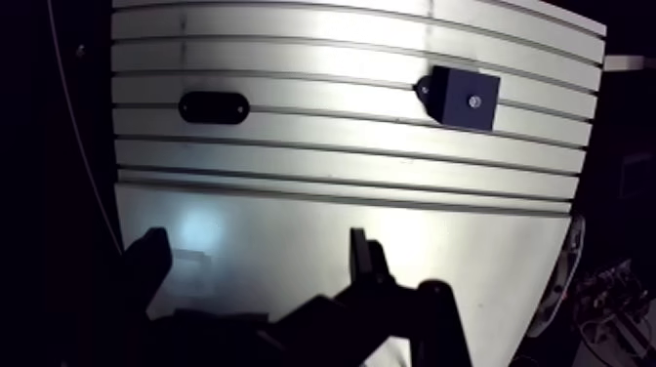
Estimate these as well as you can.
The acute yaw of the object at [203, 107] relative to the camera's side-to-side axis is 4°.
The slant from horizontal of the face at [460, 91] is 1°.
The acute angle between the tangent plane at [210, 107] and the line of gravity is 66°.
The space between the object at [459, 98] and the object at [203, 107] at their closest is 24cm.
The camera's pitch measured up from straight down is 19°.
